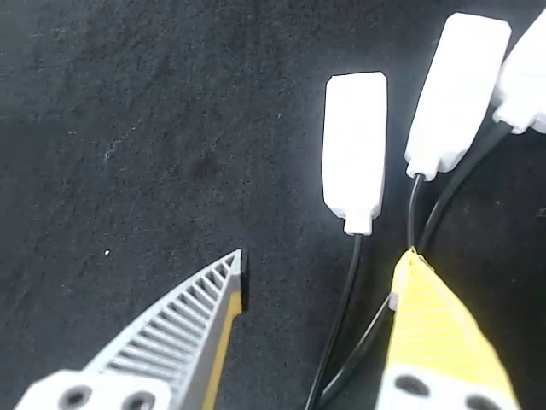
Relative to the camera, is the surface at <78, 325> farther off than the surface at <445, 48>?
yes
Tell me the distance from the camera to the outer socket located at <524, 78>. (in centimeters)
13.5 centimeters
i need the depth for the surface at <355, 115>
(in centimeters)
13.9 centimeters
